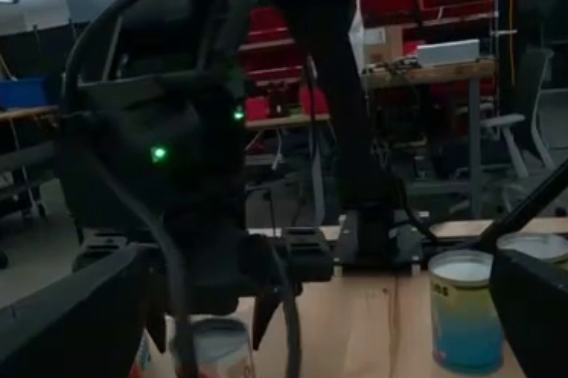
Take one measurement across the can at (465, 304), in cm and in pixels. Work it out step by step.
Real size ≈ 11.4 cm
Edge pixels: (463, 250), (469, 373)
Size in the image = √((469 - 463)² + (373 - 250)²) = 123 px
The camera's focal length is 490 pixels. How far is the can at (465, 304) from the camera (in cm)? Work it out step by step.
Distance = focal length · real size / size in the image = 490 · 11.4 / 123 = 45.4 cm
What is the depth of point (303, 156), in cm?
346.9
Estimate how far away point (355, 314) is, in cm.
59.1
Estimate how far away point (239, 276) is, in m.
0.292
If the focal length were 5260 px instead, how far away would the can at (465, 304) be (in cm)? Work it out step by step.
Distance = focal length · real size / size in the image = 5260 · 11.4 / 123 = 487.5 cm
